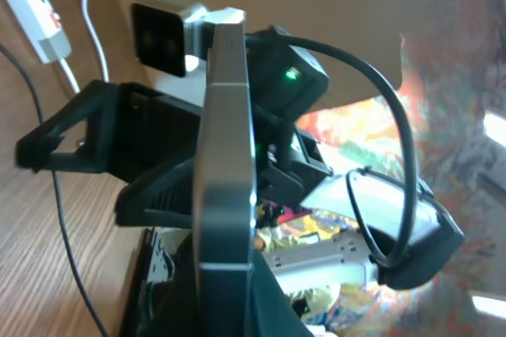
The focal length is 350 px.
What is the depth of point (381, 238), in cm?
42.0
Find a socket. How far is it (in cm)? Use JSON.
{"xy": [34, 3], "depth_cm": 40.7}
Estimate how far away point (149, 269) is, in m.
0.545
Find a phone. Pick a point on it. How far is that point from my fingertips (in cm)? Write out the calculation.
Where the fingertips would meet: at (221, 268), depth ≈ 9.5 cm
Phone: at (226, 157), depth ≈ 5.9 cm
Ahead = object depth - fingertip depth = 5.9 - 9.5 = -3.6 cm
Right of the fingertips ≈ 0.1 cm
Down from the fingertips ≈ -3.2 cm
Distance = sqrt(ahead^2 + right^2 + down^2) = sqrt((-3.6)^2 + 0.1^2 + (-3.2)^2) = 4.8 cm
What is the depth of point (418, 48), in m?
2.340
